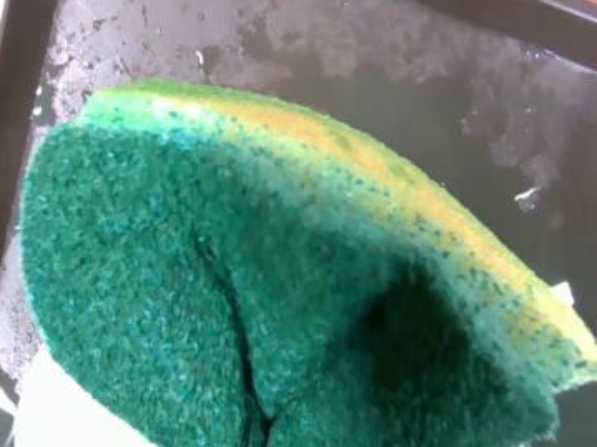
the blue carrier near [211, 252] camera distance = Not in this picture
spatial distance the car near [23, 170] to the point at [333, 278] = Car not visible
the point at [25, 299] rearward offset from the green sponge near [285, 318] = 12.7 cm
